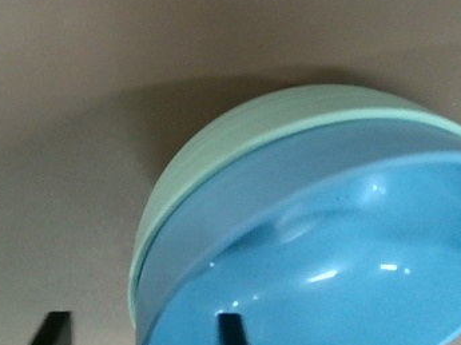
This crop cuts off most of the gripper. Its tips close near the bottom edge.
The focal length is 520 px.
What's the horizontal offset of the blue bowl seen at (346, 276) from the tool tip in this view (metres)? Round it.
0.08 m to the right
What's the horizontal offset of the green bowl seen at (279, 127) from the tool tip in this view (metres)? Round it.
0.04 m to the right
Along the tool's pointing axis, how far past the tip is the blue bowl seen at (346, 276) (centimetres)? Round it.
Roughly 5 cm
